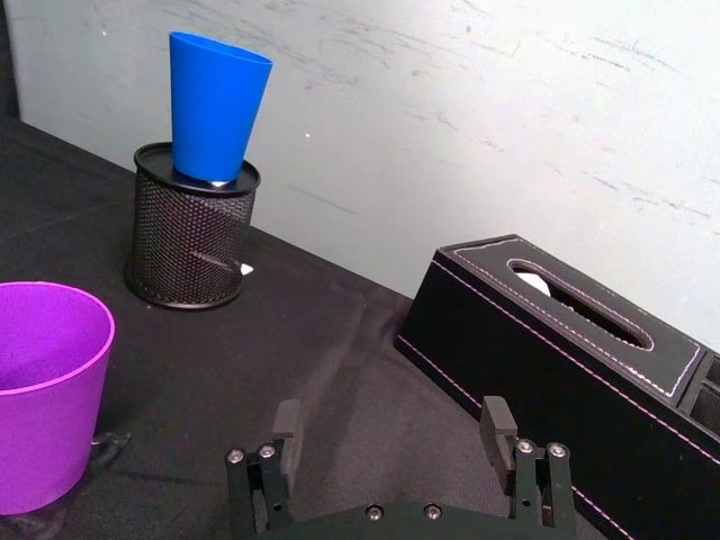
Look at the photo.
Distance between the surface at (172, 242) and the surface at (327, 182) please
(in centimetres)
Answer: 44
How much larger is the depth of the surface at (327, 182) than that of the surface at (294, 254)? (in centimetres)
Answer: 27
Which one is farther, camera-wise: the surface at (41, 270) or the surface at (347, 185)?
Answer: surface at (347, 185)
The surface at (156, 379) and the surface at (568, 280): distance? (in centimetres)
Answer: 31
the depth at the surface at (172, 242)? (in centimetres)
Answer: 30
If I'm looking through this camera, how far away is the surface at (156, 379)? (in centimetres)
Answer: 26
